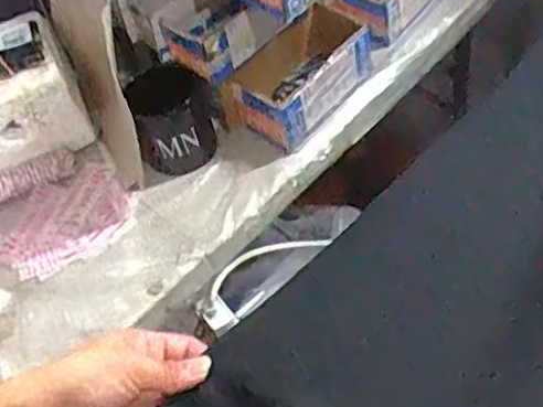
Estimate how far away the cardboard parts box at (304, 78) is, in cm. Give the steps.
Endpoints: (245, 127), (352, 21)
Physical span ~ 17.5 cm
Apparent span = sqrt((352 - 245)**2 + (127 - 21)**2) = 151 px
Focal length ~ 680 px
Depth = focal length * physical span / apparent span = 680 * 17.5 / 151 = 78.8 cm
